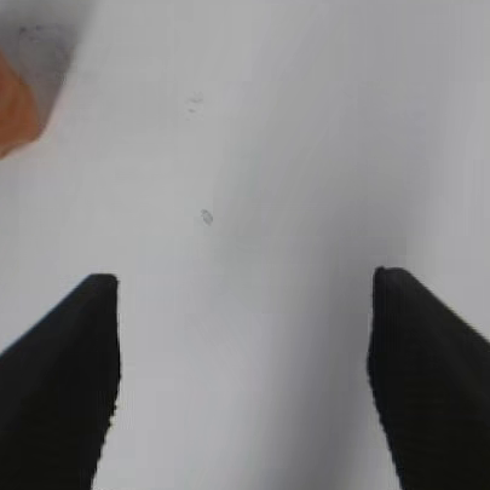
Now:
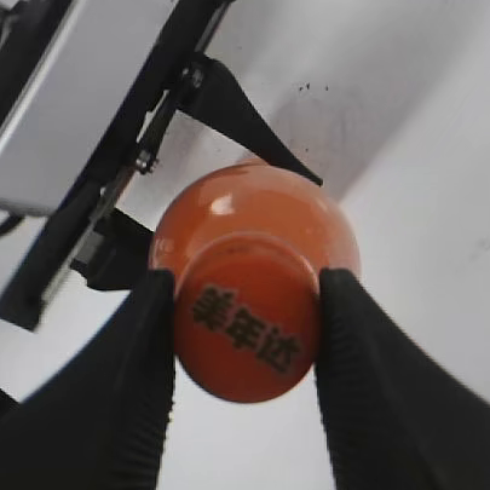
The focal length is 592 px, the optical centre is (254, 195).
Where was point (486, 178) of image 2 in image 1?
[231, 36]
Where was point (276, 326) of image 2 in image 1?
moved
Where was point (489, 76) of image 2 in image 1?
out of view
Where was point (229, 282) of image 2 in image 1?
moved
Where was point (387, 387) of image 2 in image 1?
on the gripper
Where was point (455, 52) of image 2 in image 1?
out of view
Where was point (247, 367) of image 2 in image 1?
out of view
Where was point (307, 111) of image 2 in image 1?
[76, 26]
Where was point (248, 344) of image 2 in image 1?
moved
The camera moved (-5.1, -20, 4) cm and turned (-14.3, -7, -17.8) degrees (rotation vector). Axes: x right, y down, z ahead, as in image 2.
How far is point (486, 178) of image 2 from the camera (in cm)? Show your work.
Same point in image 1: (231, 36)
Lens distortion: small
Without the rotation = (231, 36) rotated by (14.3, 7, 17.8) degrees = (384, -125)
Disparity in y = -125 − 178 = -303 px
Pixels from centre = -125 − 195 = -320 px
Depth = (focal length × move down − pixels from centre × move ahead) ÷ disparity = (592 × (-20) − (-320) × 4) ÷ (-303) = (-11840 − (-1280)) ÷ (-303) = -10560 ÷ (-303) = 34.9 cm
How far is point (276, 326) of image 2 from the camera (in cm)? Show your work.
Same point in image 1: it moved, so can't triangulate
Depth by eye ≈ 11.4 cm
